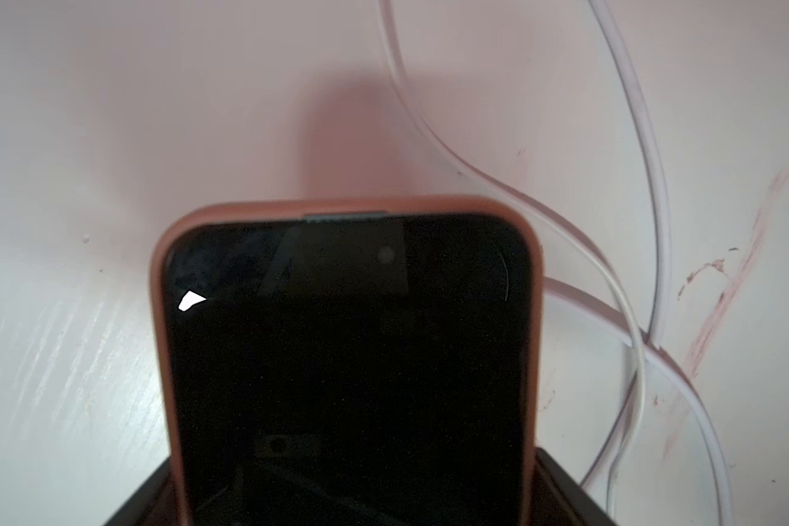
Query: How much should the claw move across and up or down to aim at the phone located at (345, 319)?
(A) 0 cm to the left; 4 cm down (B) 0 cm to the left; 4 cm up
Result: B
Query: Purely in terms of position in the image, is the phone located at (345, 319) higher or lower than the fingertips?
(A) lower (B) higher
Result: B
